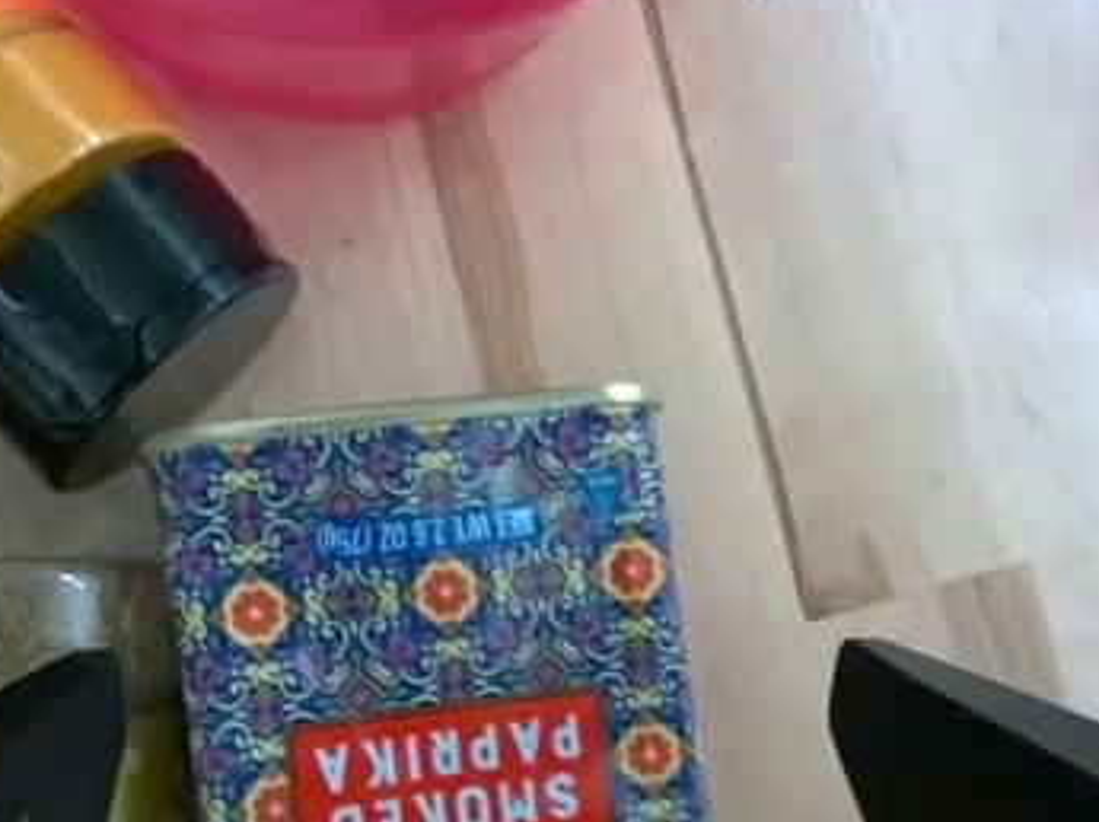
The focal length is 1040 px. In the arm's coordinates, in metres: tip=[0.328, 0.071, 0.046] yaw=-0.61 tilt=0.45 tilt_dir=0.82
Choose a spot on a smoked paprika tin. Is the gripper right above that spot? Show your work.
Smoked paprika tin: at (460, 724)
Where the gripper would land: (492, 693)
Error right in the image ≈ -0.005 m
Error up in the image ≈ -0.003 m
Image right, in the arm's axes = (cos(yaw), sin(yaw)) = (cos(-0.61), sin(-0.61)) = (0.820, -0.573)
Image up, in the arm's axes = (-sin(yaw), cos(yaw)) = (0.573, 0.820)
Move = error right * image right + error up * image up = -0.005 * (0.820, -0.573) + (-0.003) * (0.573, 0.820) = (-0.006, 0.000) m
Target = tip + move = (0.328, 0.071) + (-0.006, 0.000) = (0.322, 0.071) m
Distance to move = sqrt((-0.006)^2 + 0.000^2) = 0.006 m
Lined up (within 0.02 m)? 0.006 < 0.02, so yes
